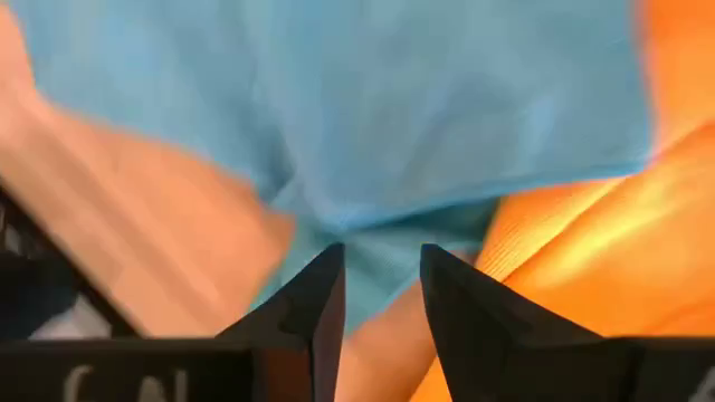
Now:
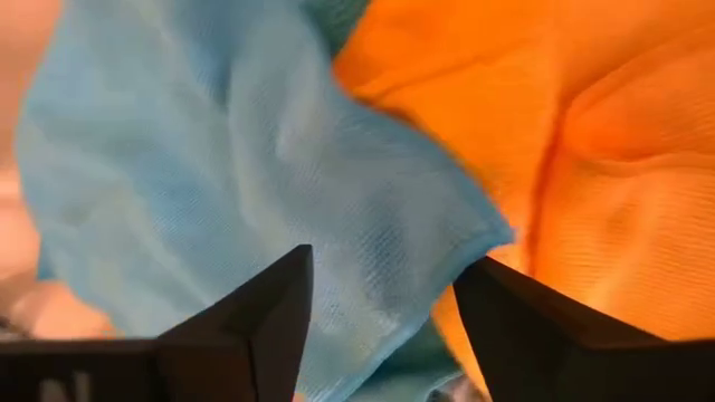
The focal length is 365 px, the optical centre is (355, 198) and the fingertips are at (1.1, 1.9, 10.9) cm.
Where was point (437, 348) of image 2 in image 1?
[477, 222]
